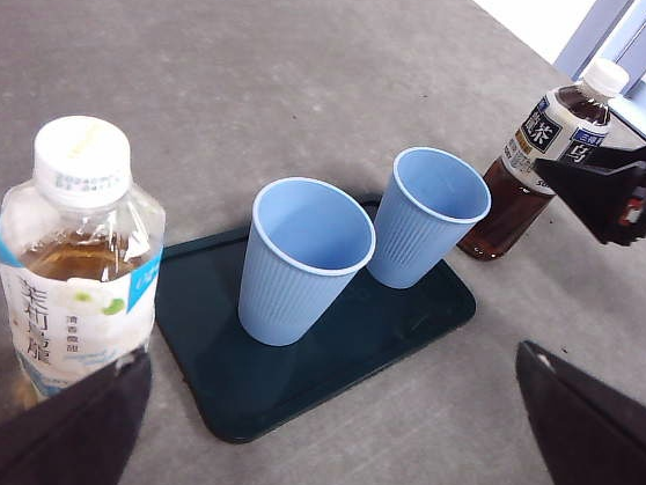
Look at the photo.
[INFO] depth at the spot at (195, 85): 57.8cm
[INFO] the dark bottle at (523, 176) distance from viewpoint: 46.6cm
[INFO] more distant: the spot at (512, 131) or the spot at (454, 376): the spot at (512, 131)
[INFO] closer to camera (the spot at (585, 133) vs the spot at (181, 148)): the spot at (585, 133)
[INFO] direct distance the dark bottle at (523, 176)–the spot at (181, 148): 31.9cm
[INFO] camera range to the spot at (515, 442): 41.2cm
